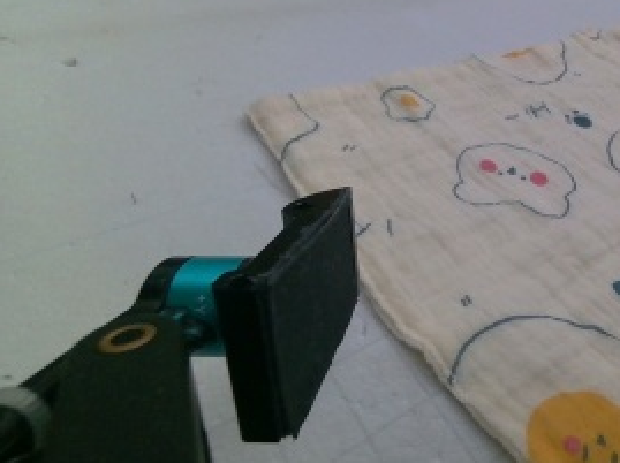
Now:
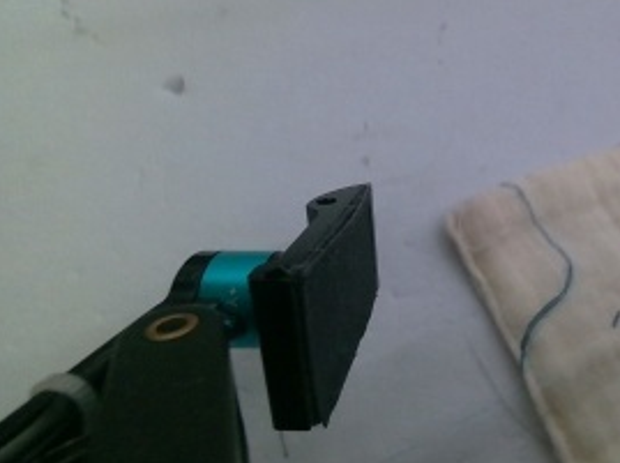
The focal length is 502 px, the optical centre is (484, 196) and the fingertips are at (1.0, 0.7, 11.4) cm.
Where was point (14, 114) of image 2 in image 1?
out of view
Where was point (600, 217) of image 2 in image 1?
[342, 108]
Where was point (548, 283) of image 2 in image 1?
[303, 132]
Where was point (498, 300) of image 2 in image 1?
[272, 139]
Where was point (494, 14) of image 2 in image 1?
[294, 28]
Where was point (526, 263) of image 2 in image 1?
[289, 122]
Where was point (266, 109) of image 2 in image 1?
[133, 73]
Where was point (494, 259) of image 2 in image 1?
[270, 121]
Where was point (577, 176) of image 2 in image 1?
[331, 91]
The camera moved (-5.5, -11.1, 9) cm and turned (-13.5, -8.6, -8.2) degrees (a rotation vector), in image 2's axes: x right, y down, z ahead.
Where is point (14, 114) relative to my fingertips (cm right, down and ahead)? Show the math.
In image 1: out of view, so can't triangulate
Depth by eye: about 12.9 cm
Right of the camera = (x - centre x) * depth / focal length = (14 - 484) * 12.9 / 502 = -12.1 cm
Down from the camera = (y - centre y) * depth / focal length = (114 - 196) * 12.9 / 502 = -2.1 cm
Offset = (right, down, depth) - fingertips = (-12.1, -2.1, 12.9) - (1.0, 0.7, 11.4) = (-13.1, -2.8, 1.5) cm
Between the fingers? no
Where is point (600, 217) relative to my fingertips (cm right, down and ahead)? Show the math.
In image 1: (342, 108)
Lens distortion: small
With the camera's turn undone = (342, 108) rotated by (13.5, 8.6, 8.2) degrees = (436, -32)
Shift in y = -32 - 217 = -249 px
Pixels from centre = -32 - 196 = -228 px
Depth = (focal length * move down - pixels from centre * move ahead) / shift = (502 * (-11.1) - (-228) * 9) / (-249) = (-5572.2 - (-2052)) / (-249) = -3520.2 / (-249) = 14.1 cm
Right of the camera = (x - centre x) * depth / focal length = (600 - 484) * 14.1 / 502 = 3.3 cm
Down from the camera = (y - centre y) * depth / focal length = (217 - 196) * 14.1 / 502 = 0.6 cm
Offset = (right, down, depth) - fingertips = (3.3, 0.6, 14.1) - (1.0, 0.7, 11.4) = (2.3, -0.1, 2.7) cm
Between the fingers? no
